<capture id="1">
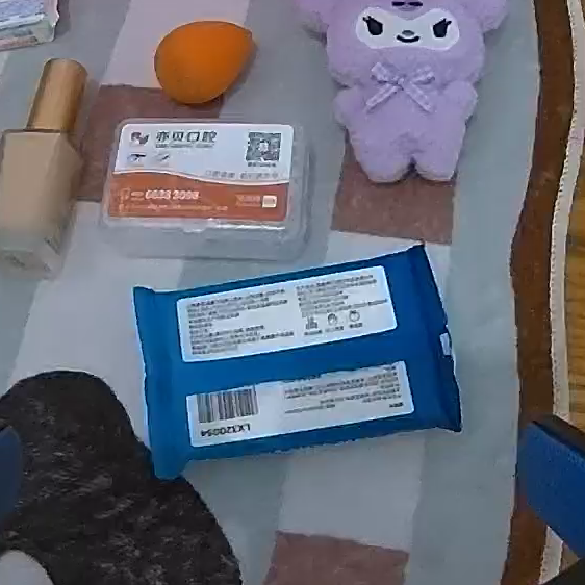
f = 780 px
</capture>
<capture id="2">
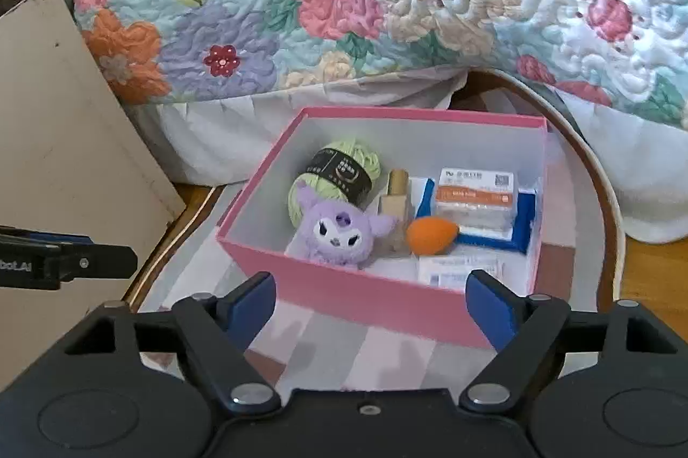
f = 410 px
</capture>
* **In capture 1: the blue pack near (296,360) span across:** 0.074 m.
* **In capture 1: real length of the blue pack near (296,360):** 0.126 m.
